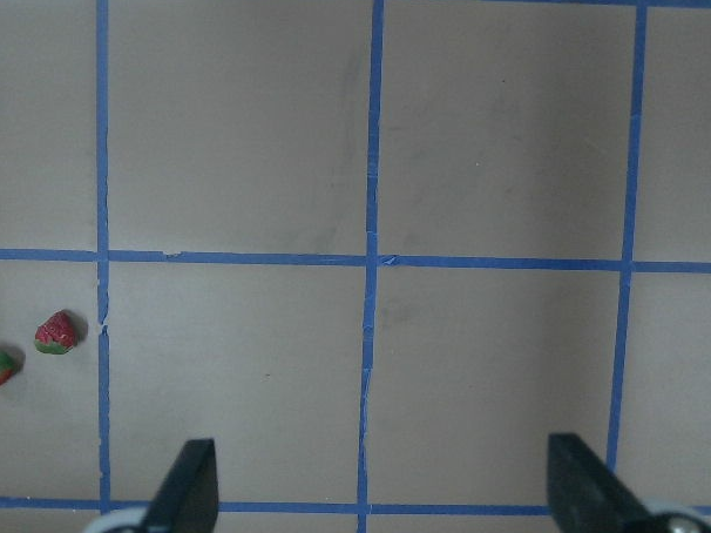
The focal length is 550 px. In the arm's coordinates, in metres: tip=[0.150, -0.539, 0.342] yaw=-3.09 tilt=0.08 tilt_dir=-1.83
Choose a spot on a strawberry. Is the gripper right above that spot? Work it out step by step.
Strawberry: pixel (55, 336)
Going straight down, the gripper lands at: (345, 307)
Gap right in the image ≈ -0.253 m
Gap up in the image ≈ -0.015 m
Image right, in the arm's axes = (cos(yaw), sin(yaw)) = (cos(-3.09), sin(-3.09)) = (-0.999, -0.052)
Image up, in the arm's axes = (-sin(yaw), cos(yaw)) = (0.052, -0.999)
Move = gap right · image right + gap up · image up = -0.253 · (-0.999, -0.052) + (-0.015) · (0.052, -0.999) = (0.252, 0.028) m
Goal = tip + move = (0.150, -0.539) + (0.252, 0.028) = (0.402, -0.511) m
Length of the move = √(0.252² + 0.028²) = 0.254 m
Lined up (within 0.02 m)? 0.254 ≥ 0.02, so no
